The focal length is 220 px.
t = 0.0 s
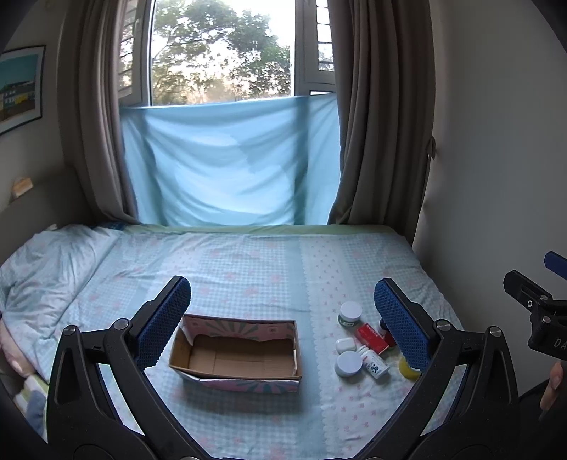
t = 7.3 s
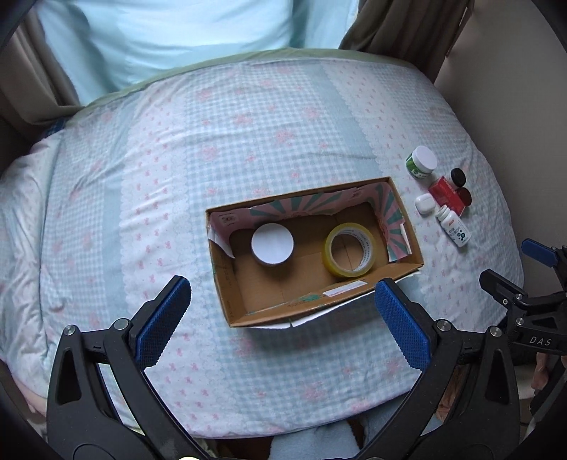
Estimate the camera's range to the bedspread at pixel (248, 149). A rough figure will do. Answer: Approx. 456 millimeters
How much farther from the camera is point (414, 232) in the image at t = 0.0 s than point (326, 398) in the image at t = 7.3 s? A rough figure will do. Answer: 755 millimeters
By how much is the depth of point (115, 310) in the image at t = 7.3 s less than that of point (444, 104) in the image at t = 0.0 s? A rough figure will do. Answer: 386 millimeters
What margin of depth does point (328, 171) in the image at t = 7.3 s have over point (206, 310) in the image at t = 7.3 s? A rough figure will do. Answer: Approx. 104 millimeters
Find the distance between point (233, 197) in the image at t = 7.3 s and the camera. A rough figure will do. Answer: Approx. 420 millimeters
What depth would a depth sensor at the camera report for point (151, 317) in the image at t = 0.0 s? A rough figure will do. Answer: Approx. 74 millimeters
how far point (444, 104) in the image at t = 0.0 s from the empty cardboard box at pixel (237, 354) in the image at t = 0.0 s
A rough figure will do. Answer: Approx. 1278 millimeters
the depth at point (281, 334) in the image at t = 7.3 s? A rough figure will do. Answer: Approx. 342 millimeters
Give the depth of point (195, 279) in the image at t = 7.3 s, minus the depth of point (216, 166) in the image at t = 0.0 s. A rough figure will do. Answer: -790 millimeters
